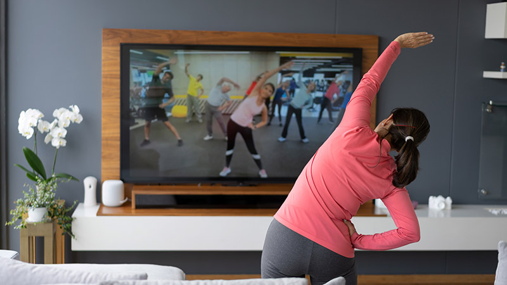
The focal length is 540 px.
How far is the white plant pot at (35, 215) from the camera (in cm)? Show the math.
Opposite edges: (27, 215), (46, 215)
Real size ≈ 12.5 cm
Size in pixels = 46 − 27 = 19 px
Distance from the camera = focal length × real size / size in pixels = 540 × 12.5 / 19 = 355.3 cm
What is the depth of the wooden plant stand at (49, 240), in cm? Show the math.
Opposite edges: (19, 241), (64, 242)
Real size ≈ 29.4 cm
Size in pixels = √((64 − 19)² + (242 − 241)²) = 45 px
Distance from the camera = focal length × real size / size in pixels = 540 × 29.4 / 45 = 352.8 cm
